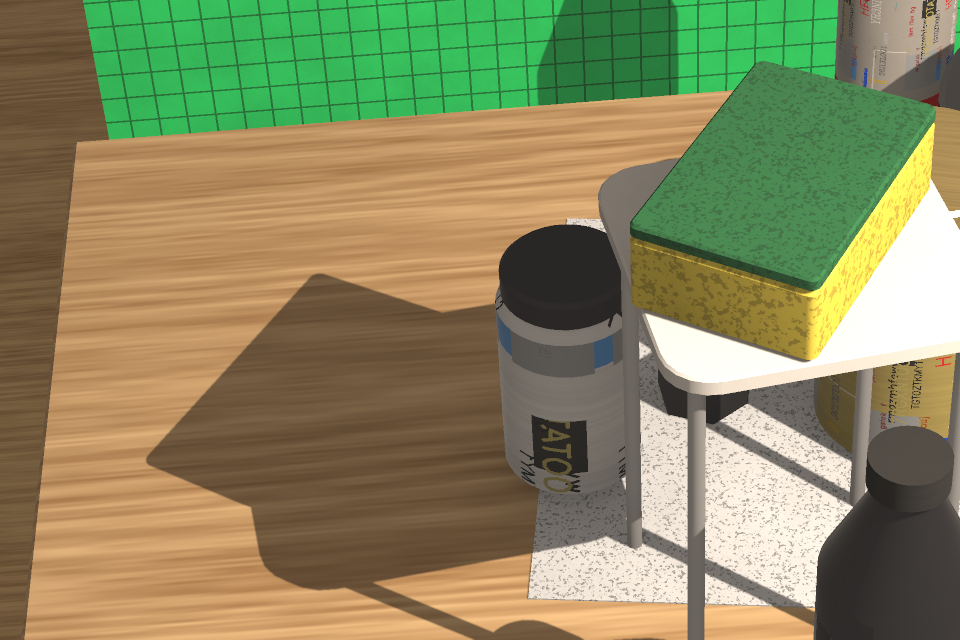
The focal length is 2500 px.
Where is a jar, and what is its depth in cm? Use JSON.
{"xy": [562, 359], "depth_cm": 107.0}
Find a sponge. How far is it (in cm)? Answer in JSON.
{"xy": [782, 208], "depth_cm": 89.7}
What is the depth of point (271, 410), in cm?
118.6
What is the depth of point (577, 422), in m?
1.095
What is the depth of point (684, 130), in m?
1.335
